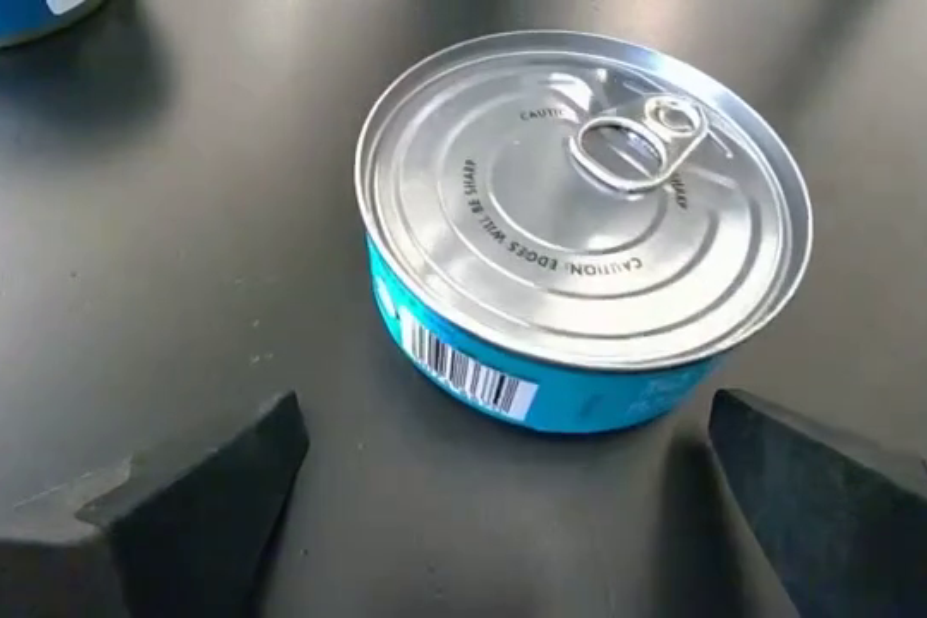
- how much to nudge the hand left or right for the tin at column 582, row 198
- Close to 1.2 centimetres right.
